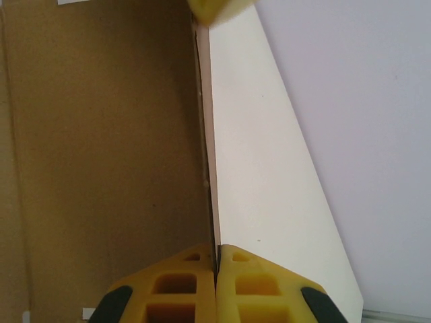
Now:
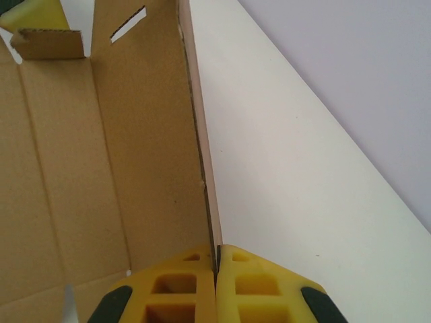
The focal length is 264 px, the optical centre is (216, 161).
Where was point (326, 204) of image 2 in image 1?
[273, 192]
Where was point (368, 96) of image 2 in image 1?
[327, 95]
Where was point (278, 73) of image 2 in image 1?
[254, 44]
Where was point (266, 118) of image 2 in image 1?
[237, 90]
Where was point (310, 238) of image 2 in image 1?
[256, 225]
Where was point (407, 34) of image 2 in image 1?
[380, 48]
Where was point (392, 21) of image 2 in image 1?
[373, 31]
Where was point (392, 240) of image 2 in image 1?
[312, 231]
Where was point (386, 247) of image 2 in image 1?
[307, 236]
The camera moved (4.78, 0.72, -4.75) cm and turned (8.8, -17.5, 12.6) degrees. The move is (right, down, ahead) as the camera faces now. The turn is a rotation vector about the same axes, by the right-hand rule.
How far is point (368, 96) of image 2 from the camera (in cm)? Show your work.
Match in image 1: (327, 95)
Lens distortion: small
Corrected for the turn = (327, 95) rotated by (-8.8, 17.5, -12.6) degrees = (415, 93)
Parallax in x = 415 − 368 = 47 px
Pixels from centre = 415 − 216 = 199 px
Depth = (focal length × move right − pixels from centre × move ahead) / parallax = (264 × 4.78 − 199 × (-4.75)) / 47 = (1261.92 − (-945.25)) / 47 = 2207.17 / 47 = 47.0 cm
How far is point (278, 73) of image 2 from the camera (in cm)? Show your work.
Match in image 1: (254, 44)
Lens distortion: small
Corrected for the turn = (254, 44) rotated by (-8.8, 17.5, -12.6) degrees = (314, 68)
Parallax in x = 314 − 278 = 36 px
Pixels from centre = 314 − 216 = 98 px
Depth = (focal length × move right − pixels from centre × move ahead) / parallax = (264 × 4.78 − 98 × (-4.75)) / 36 = (1261.92 − (-465.5)) / 36 = 1727.42 / 36 = 48.0 cm
